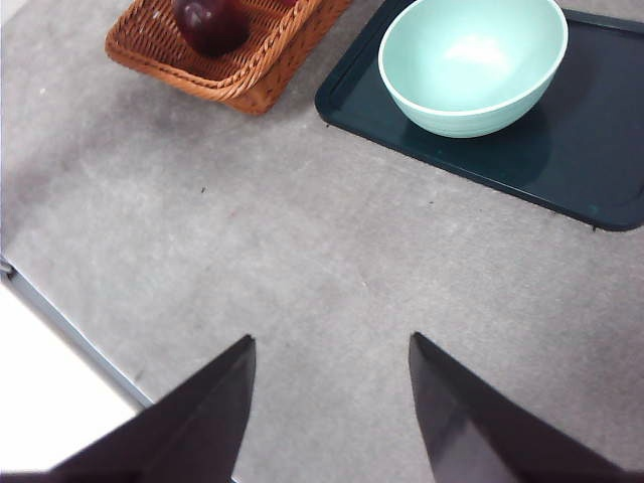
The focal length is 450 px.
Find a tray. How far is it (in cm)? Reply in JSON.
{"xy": [594, 191], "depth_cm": 29.3}
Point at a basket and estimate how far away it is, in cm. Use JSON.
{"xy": [251, 70], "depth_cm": 34.9}
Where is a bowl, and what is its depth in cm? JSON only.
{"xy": [471, 60], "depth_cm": 35.9}
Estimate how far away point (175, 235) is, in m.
0.38
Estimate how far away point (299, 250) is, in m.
0.34
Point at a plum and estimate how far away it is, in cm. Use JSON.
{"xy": [210, 24], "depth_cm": 41.6}
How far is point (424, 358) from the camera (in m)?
0.10
